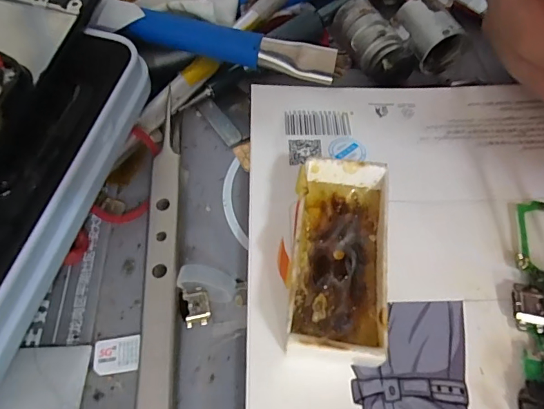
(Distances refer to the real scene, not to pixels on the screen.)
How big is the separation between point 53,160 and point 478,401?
120mm

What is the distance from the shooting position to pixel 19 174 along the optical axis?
11.2 cm

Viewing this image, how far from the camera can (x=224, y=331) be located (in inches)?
4.46

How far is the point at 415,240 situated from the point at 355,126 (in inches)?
1.75

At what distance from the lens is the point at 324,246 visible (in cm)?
10.5

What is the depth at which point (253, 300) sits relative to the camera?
10.8 centimetres

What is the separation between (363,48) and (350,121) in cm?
3.5

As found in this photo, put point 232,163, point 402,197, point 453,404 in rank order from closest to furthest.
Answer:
point 453,404
point 402,197
point 232,163

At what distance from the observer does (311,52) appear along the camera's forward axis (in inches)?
5.89

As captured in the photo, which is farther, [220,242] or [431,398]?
[220,242]

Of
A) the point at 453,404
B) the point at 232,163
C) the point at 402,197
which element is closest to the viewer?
the point at 453,404

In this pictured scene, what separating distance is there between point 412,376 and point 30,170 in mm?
109

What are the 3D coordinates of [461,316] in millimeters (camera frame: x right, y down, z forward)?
(47, 28, 104)

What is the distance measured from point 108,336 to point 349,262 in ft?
0.23

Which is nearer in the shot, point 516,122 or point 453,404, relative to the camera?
point 453,404

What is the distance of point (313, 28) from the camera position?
0.17 m

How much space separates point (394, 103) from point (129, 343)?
11.3 cm

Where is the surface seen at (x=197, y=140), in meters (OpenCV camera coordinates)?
(-0.027, -0.023, 0.152)

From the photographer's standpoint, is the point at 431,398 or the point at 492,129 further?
the point at 492,129

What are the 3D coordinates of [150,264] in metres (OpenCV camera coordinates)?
(-0.033, 0.016, 0.115)

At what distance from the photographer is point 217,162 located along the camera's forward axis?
5.76 inches

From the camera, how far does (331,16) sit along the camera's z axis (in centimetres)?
17.0

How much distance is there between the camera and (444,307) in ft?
0.35
